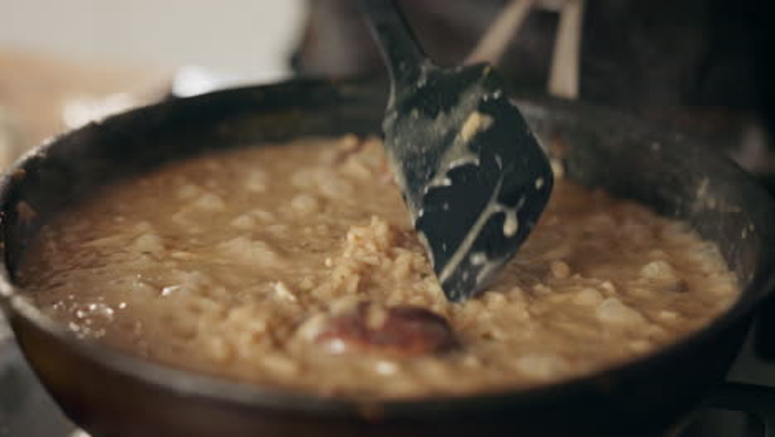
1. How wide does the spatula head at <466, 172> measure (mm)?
Approximately 59 mm.
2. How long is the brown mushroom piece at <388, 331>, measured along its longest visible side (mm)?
It's about 47 mm long.
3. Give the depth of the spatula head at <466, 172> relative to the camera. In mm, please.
Somewhere near 561 mm.
